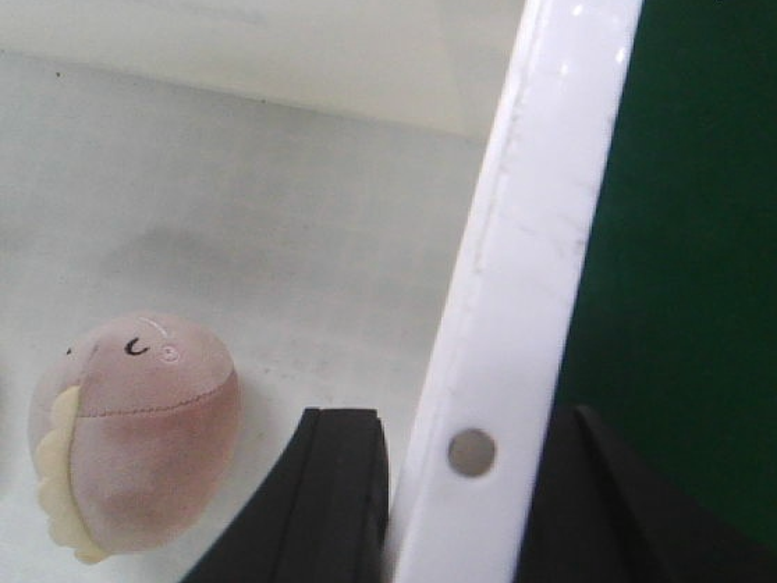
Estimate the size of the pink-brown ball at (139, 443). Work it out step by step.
Physical size ≈ 8.5 cm
Opposite edges: (109, 322), (164, 542)
Size in pixels = √((164 − 109)² + (542 − 322)²) = 227 px
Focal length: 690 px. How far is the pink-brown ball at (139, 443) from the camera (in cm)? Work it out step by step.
Depth = focal length × physical size ÷ size in pixels = 690 × 8.5 ÷ 227 = 25.8 cm
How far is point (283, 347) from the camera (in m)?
0.32
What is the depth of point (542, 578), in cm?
7.9
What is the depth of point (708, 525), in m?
0.08
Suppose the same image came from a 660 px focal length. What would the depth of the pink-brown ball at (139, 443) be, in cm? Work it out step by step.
Depth = focal length × physical size ÷ size in pixels = 660 × 8.5 ÷ 227 = 24.7 cm
